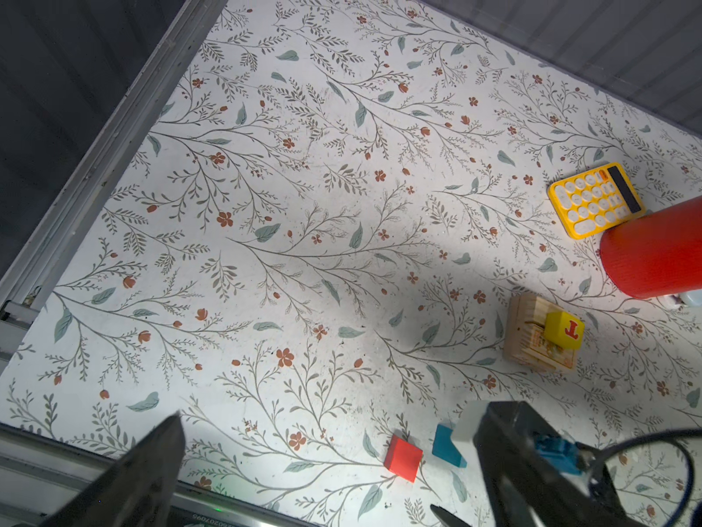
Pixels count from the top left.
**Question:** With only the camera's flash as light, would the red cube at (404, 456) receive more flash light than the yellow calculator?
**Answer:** Yes

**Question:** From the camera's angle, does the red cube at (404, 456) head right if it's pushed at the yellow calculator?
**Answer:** Yes

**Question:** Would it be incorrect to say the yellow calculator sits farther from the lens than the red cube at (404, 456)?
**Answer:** No

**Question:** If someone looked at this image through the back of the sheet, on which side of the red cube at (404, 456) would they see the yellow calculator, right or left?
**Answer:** Left

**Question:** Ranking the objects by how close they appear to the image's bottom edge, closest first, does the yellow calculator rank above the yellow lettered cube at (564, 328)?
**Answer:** No

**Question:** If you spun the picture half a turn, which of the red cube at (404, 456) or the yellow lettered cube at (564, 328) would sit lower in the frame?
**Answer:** The yellow lettered cube

